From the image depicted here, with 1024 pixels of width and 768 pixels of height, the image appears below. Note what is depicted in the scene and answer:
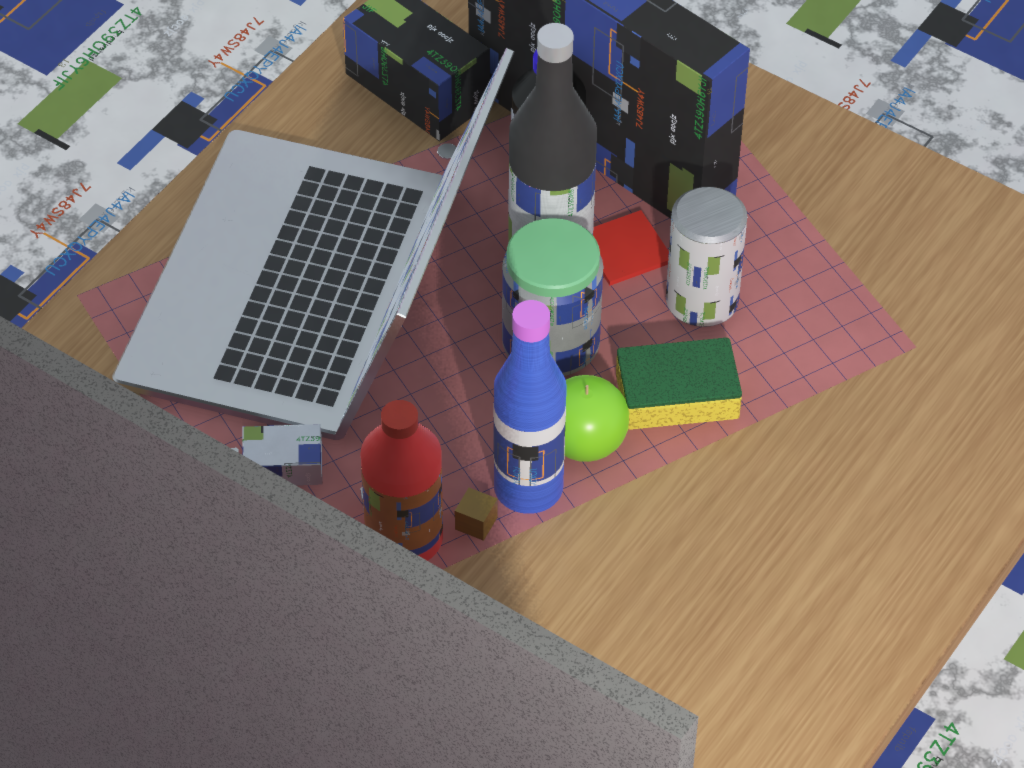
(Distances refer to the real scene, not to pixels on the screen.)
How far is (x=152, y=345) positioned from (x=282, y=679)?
61.2 cm

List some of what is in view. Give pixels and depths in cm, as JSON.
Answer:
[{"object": "can", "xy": [705, 256], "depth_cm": 259.2}, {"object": "box", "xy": [286, 451], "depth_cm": 254.6}]

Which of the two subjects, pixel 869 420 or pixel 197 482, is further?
pixel 869 420

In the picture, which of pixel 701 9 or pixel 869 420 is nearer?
pixel 869 420

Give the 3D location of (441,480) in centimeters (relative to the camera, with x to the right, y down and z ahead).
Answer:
(-5.8, 8.0, 246.0)

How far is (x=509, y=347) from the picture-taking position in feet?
8.623

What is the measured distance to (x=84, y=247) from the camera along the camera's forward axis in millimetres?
3722

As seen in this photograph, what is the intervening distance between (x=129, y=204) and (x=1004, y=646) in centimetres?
123.4

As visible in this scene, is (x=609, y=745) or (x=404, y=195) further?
(x=404, y=195)

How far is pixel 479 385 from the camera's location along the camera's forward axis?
2.630 m

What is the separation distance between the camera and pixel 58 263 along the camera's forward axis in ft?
12.157

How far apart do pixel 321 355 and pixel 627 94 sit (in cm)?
36.3

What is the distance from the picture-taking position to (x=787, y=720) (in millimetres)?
2417

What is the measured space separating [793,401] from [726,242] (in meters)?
0.156

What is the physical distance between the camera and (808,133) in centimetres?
282.1

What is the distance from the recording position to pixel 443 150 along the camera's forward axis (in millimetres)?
2801

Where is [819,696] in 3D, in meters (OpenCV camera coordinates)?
(0.251, 0.255, 2.432)

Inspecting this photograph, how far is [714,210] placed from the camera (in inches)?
102.21
